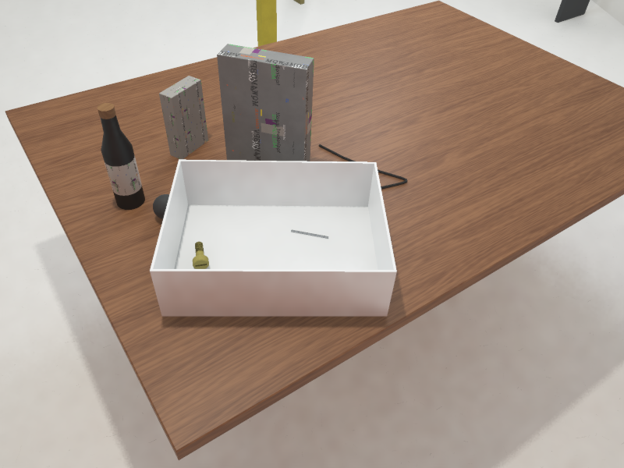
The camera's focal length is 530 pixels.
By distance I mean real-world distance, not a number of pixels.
I'm wondering how far the spot at pixel (292, 260) is from the spot at pixel (249, 118).
336 millimeters
Estimate the distance between the camera and the box near (266, 104).
1104 millimeters
Give the depth of the bolt near (200, 257) relative to the camera.
986 millimeters
How much deeper does the spot at pixel (201, 459) sit in the image than the spot at pixel (249, 118)?
247 millimeters
Does the bottle near (120, 161) fall at a range of less than 2000 millimeters from the camera? (yes/no)
Yes
Okay, the spot at pixel (181, 113) versus the spot at pixel (203, 255): which one's closer to the camera?
The spot at pixel (203, 255)
When you look at this picture and think about how far things are from the camera, which would you say is nearer, the spot at pixel (450, 45) or the spot at pixel (292, 260)?
The spot at pixel (292, 260)
What's the depth to the spot at pixel (235, 194)?
1121 millimeters
